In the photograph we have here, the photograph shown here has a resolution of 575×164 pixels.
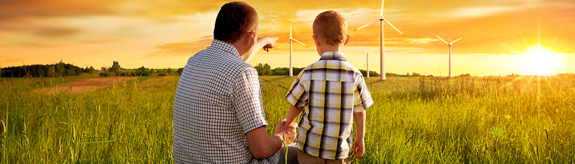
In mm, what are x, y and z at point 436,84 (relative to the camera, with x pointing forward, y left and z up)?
(9639, -4056, -62)

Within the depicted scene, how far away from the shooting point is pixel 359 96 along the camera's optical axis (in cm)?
250

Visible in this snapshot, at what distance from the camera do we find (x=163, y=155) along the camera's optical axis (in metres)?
3.66

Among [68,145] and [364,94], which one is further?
[68,145]

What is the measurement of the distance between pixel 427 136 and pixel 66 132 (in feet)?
15.7

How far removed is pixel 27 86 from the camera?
7.19 metres

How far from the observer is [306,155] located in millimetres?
2549

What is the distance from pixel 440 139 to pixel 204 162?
337 centimetres

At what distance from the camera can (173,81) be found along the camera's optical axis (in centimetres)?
944

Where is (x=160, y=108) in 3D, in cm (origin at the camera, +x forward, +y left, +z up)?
(634, 220, -46)

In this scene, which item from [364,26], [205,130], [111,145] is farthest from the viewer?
[364,26]

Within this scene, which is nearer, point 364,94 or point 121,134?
point 364,94

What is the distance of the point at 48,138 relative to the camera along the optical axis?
3.78 meters

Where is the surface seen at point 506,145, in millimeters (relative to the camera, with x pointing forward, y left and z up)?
(4010, -2497, -724)

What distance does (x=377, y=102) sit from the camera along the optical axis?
266 inches

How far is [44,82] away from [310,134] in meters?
6.79

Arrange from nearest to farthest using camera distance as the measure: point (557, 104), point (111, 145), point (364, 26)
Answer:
point (111, 145)
point (557, 104)
point (364, 26)

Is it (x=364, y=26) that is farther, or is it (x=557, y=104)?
(x=364, y=26)

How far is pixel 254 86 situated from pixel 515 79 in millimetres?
10764

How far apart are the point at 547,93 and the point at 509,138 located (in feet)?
18.3

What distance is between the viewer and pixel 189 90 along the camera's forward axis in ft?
7.24

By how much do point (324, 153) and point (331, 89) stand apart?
1.46 ft

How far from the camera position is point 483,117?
564cm
